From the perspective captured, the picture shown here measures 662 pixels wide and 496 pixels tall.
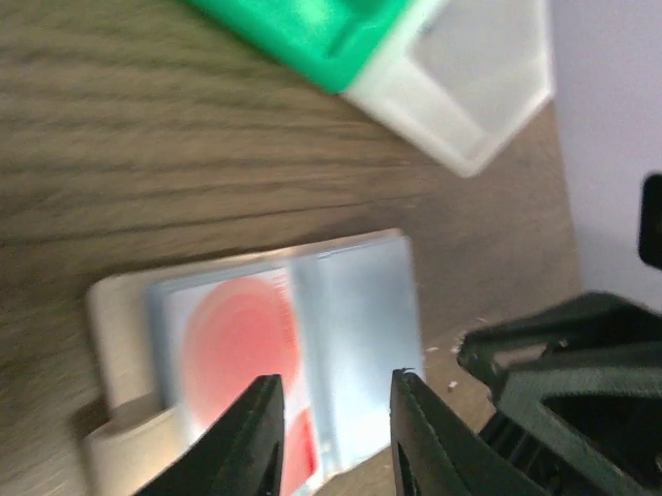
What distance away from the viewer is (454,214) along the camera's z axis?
0.985 feet

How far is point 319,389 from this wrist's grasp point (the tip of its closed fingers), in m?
0.082

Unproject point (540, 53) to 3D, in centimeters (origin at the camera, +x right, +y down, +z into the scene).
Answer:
(11.9, -11.5, 23.2)

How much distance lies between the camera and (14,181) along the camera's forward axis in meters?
0.109

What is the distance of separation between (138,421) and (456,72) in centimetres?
26.1

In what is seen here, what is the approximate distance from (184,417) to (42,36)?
0.121m

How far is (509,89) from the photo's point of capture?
237mm

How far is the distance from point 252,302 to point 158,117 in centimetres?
7.3

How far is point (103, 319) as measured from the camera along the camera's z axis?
120mm

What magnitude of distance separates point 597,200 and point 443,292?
44.3 centimetres

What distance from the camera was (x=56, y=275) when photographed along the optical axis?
113mm

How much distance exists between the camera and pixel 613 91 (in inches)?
21.55

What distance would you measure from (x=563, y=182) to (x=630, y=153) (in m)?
0.097

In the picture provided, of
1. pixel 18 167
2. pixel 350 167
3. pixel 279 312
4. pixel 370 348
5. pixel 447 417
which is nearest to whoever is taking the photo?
pixel 447 417

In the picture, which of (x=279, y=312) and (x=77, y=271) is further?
(x=279, y=312)

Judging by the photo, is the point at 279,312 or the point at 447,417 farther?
the point at 279,312

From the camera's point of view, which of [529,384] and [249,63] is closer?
[529,384]

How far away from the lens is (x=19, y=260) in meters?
0.107

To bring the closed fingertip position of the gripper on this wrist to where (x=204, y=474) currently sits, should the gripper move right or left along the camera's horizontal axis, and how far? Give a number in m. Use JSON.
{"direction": "left", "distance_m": 0.018}

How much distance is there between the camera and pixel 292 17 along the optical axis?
0.141 m

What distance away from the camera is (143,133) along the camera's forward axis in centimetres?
13.6

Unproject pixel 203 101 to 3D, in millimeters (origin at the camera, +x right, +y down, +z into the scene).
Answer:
(-50, -57, 154)

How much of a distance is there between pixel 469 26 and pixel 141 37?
8.45 inches

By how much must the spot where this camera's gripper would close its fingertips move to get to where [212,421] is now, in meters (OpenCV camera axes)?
(-0.040, 0.020, 0.035)

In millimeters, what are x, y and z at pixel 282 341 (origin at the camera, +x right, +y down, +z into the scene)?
(-20, 35, 157)

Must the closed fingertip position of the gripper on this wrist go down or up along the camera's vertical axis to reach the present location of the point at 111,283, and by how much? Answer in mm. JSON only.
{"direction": "up", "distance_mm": 25}

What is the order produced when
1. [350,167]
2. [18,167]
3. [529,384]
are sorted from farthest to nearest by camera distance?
[350,167] → [529,384] → [18,167]
